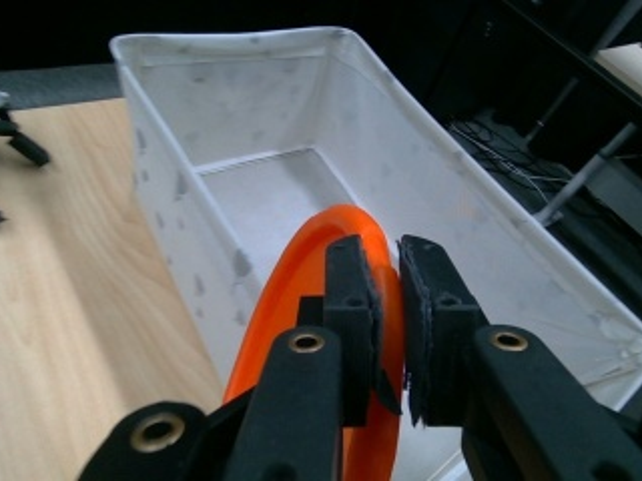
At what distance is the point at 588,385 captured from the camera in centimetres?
38.0

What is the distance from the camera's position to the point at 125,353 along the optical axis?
41.9cm

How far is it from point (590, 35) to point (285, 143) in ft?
3.28

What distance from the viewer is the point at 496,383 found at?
0.202ft

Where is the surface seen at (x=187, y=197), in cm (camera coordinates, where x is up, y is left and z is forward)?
(3.3, 10.0, 33.7)

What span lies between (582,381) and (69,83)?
1572 mm

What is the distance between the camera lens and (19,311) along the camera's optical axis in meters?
0.42

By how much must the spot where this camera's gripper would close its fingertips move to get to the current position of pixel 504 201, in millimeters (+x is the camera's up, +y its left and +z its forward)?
(45, -164, 304)

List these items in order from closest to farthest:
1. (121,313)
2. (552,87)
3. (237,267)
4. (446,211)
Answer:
(237,267), (121,313), (446,211), (552,87)

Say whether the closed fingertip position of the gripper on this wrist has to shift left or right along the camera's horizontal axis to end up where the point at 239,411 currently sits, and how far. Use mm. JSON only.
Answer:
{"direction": "left", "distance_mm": 28}

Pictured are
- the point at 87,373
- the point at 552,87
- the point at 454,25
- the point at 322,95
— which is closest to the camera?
the point at 87,373

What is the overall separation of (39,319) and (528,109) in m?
2.00

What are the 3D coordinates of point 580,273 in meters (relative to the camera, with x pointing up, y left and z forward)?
(-0.030, -0.234, 0.377)

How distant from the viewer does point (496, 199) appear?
42.4 centimetres

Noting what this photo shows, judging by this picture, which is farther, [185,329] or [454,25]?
[454,25]

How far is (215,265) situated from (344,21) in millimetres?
1630

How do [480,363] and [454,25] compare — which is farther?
[454,25]

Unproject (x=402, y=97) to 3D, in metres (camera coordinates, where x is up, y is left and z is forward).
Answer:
(0.162, -0.092, 0.488)

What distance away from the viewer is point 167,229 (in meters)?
0.42

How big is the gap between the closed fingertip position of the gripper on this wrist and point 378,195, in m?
0.47

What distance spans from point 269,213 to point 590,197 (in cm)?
182.4

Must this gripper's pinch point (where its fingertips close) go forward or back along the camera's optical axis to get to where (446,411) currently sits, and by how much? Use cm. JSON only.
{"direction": "back", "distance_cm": 3.2}

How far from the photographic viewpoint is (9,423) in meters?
0.36

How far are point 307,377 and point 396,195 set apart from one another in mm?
499

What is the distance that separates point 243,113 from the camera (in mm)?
540

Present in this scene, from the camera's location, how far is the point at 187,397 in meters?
0.41
